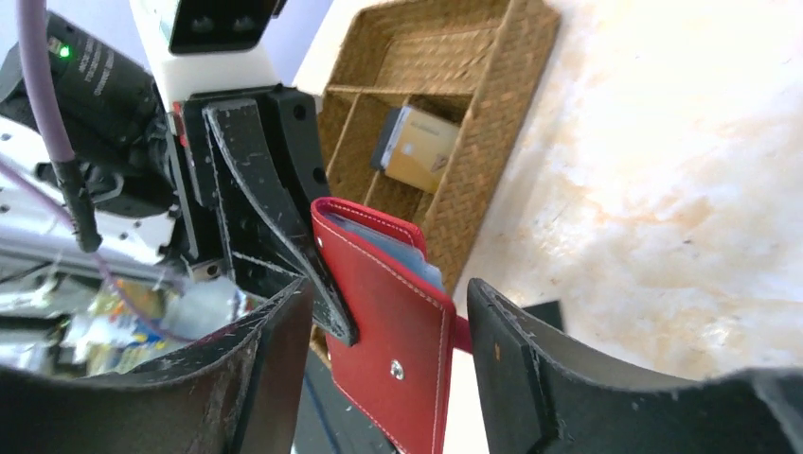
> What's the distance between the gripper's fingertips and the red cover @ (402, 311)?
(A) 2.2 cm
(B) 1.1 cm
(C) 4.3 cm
(B)
